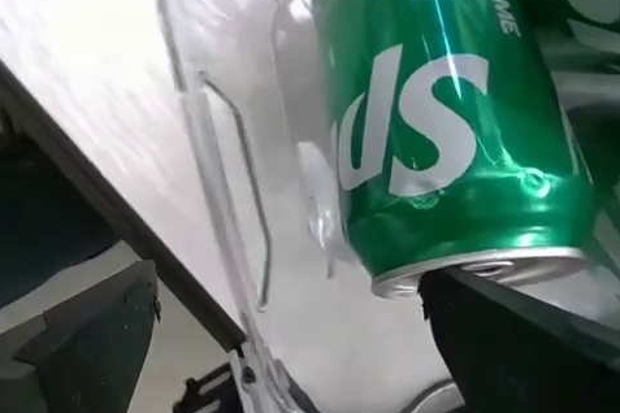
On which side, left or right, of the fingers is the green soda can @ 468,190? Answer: right
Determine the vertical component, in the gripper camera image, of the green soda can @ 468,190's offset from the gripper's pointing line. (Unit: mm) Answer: up: 25mm
